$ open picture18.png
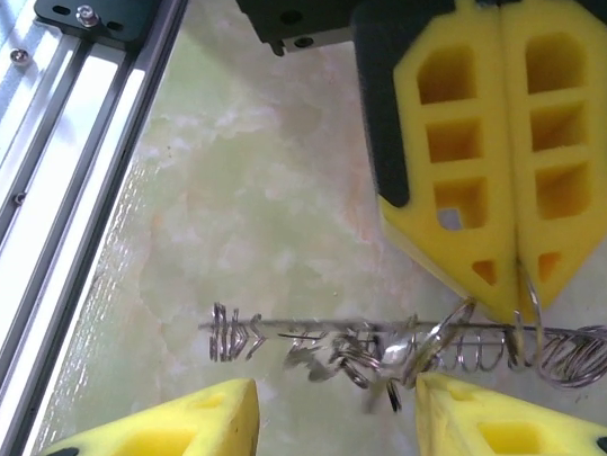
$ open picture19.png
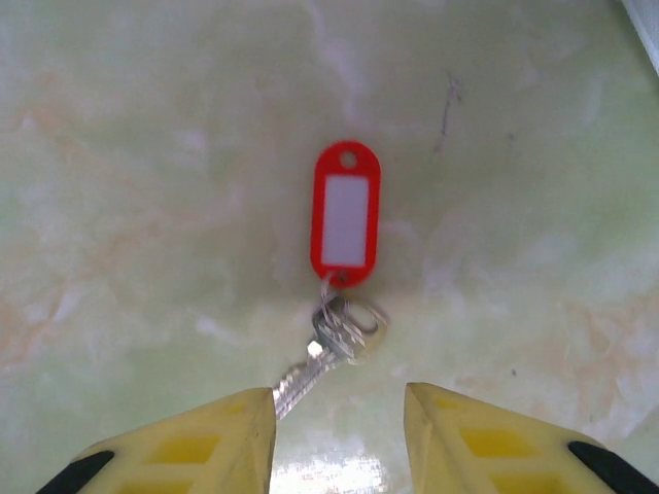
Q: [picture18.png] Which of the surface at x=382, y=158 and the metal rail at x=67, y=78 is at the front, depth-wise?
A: the surface at x=382, y=158
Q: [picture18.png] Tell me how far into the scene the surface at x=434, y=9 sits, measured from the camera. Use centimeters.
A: 7.5 cm
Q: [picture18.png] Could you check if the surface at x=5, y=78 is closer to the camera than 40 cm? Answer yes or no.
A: yes
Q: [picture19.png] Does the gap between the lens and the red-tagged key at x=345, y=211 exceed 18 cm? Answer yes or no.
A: no
